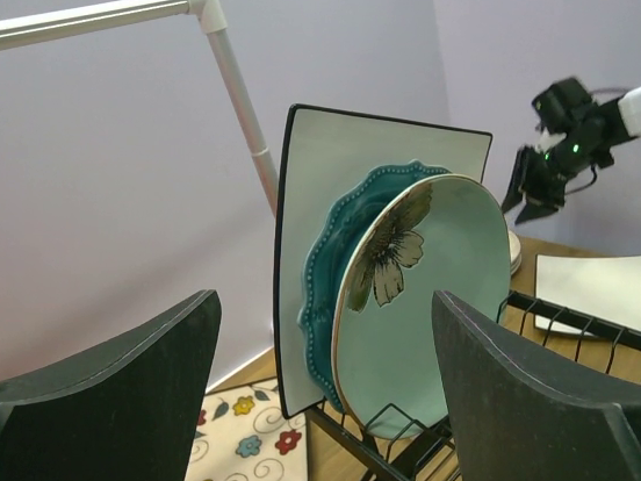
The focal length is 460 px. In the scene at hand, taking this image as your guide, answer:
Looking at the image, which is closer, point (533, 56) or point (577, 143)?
point (577, 143)

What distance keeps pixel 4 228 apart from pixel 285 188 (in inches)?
17.69

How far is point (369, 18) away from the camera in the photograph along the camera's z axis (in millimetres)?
819

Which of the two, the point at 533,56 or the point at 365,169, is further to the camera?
the point at 533,56

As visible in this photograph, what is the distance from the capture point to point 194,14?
0.447 metres

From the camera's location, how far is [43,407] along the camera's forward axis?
65 millimetres

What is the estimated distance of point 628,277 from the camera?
2.334 ft

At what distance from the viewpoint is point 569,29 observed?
29.25 inches

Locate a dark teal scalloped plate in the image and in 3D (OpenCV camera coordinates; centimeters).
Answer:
(326, 274), at (0.5, 2.3, 30.5)

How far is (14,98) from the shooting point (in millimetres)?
542

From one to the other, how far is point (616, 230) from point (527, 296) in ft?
1.917

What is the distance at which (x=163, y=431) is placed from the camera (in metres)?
0.106

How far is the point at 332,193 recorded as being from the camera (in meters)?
0.312

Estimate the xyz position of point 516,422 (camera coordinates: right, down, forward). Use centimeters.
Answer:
(3.4, 3.1, 7.6)

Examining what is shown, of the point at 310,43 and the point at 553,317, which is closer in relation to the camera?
the point at 553,317

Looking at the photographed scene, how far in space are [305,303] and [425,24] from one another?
0.807 metres

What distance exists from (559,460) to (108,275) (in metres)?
0.673

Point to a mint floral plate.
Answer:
[427,296]

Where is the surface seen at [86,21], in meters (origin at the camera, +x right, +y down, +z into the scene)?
(-0.193, -0.181, 0.384)

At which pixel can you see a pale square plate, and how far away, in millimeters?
(351, 152), 318 millimeters
